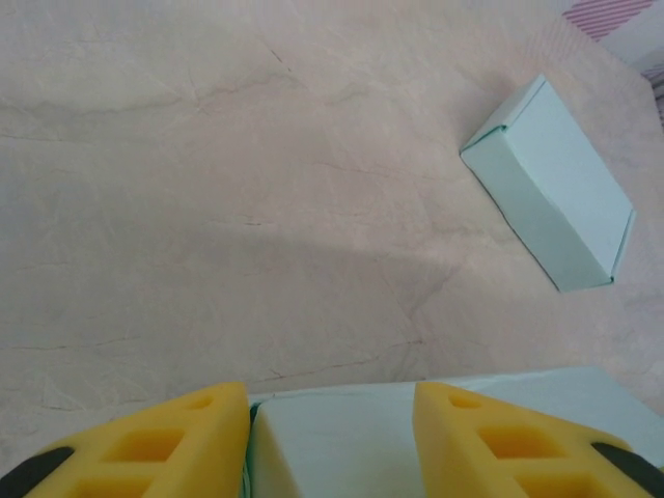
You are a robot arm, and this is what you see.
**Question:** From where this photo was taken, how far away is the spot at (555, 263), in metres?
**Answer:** 0.330 m or so.

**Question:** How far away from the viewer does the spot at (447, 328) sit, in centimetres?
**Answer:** Roughly 26.9 cm.

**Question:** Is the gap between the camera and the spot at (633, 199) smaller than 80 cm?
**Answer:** yep

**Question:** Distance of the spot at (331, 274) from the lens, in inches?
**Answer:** Close to 9.2 in.

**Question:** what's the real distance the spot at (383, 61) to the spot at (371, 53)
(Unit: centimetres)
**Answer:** Approximately 1.1 cm.

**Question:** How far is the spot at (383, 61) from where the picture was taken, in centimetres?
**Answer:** It's about 30.8 cm away.

